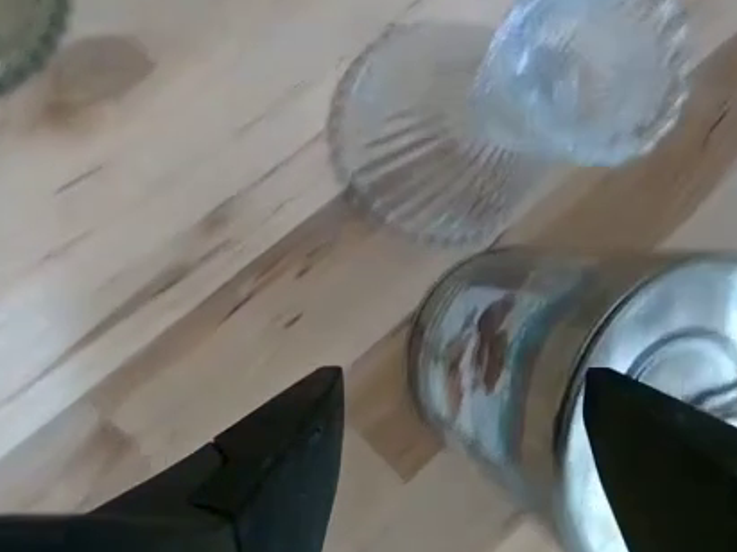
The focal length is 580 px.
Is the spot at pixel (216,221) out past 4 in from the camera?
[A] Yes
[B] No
A
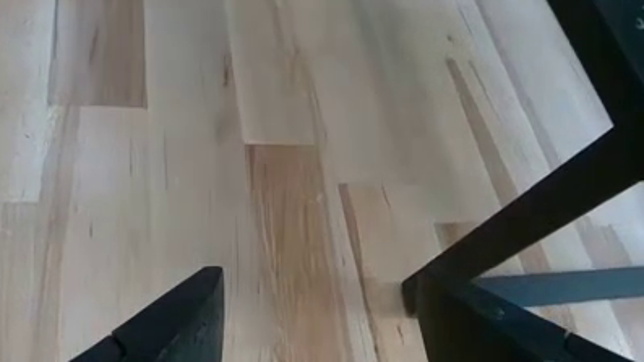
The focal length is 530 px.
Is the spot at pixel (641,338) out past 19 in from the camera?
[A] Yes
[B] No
B
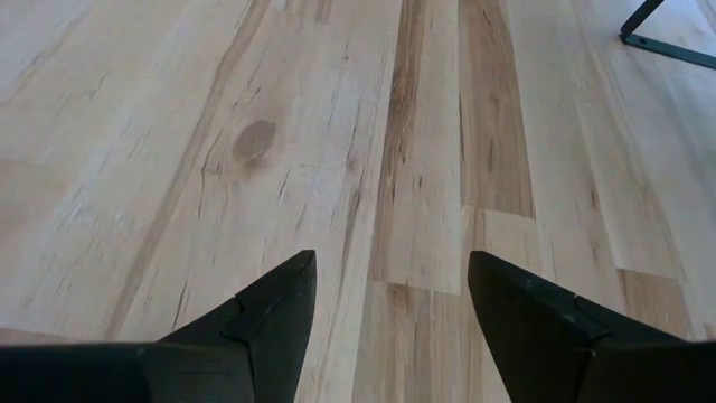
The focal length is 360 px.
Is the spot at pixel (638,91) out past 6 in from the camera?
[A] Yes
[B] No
A
